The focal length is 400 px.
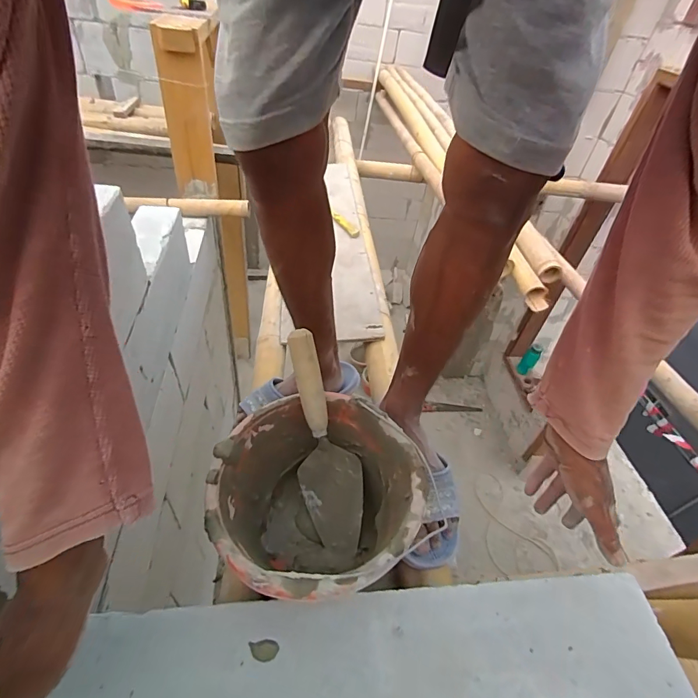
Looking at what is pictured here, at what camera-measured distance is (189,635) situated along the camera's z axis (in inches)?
16.10

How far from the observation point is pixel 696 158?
0.736 feet

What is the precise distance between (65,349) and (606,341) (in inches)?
14.60

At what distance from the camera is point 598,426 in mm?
359

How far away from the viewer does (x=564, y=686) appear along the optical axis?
1.243ft

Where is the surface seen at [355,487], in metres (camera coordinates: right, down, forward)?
(0.008, 0.188, 0.545)

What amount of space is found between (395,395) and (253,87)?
40.7 cm

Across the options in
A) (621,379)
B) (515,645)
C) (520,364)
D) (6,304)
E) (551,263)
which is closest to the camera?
(6,304)

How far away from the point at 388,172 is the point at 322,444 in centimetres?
147.6

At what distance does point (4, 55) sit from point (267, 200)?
28.7 cm

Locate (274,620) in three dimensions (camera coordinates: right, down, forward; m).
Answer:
(-0.078, 0.286, 0.422)

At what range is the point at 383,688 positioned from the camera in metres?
0.371

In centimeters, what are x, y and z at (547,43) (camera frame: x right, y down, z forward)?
(13.9, -21.4, 28.2)

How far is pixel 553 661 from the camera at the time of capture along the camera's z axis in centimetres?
39.1

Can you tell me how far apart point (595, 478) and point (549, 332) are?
233.9cm

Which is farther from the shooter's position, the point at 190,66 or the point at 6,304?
the point at 190,66

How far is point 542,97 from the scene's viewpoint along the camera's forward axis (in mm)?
293

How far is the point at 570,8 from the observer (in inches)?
10.76

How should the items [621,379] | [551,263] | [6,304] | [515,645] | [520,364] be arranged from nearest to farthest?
[6,304], [621,379], [515,645], [551,263], [520,364]

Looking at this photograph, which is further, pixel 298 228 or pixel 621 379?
pixel 298 228

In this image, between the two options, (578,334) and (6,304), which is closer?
(6,304)

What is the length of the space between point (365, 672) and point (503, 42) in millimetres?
544

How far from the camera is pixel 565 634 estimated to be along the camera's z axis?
0.407 m
